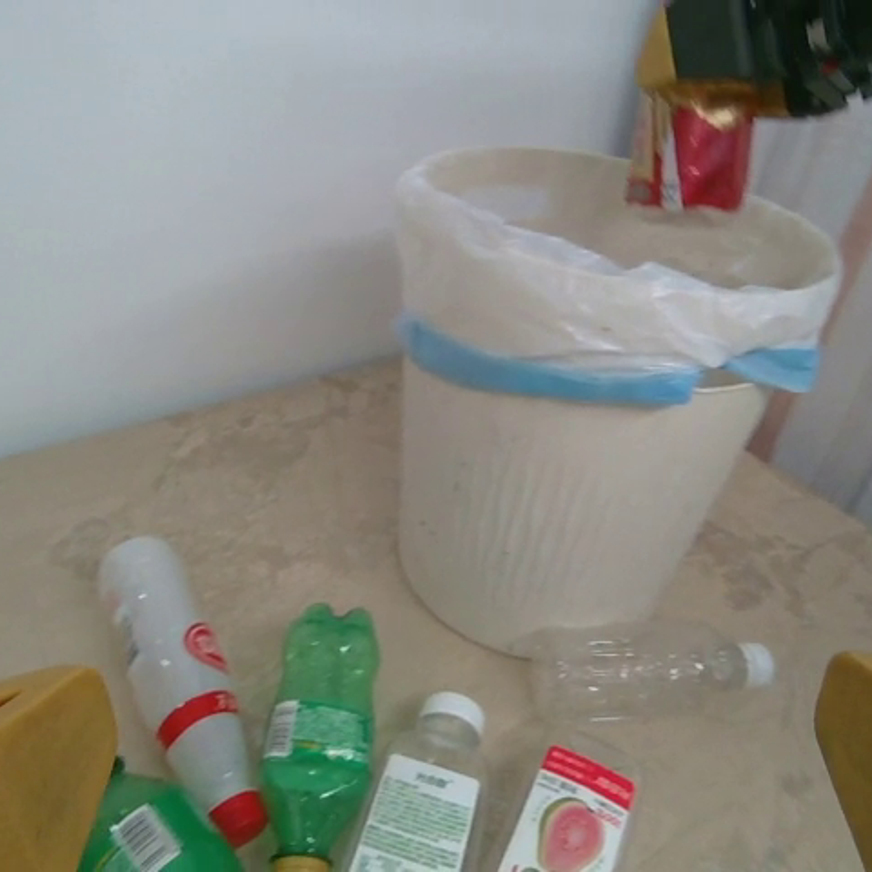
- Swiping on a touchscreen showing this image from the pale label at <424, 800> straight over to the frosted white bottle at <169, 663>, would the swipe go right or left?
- left
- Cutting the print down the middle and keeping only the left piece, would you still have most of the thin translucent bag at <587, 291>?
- no
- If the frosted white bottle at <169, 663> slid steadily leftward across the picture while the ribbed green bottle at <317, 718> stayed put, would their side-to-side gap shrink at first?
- no
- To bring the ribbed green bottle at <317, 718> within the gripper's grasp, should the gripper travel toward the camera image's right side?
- no
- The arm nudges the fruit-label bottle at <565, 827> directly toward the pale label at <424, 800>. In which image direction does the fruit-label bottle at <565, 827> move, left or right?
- left
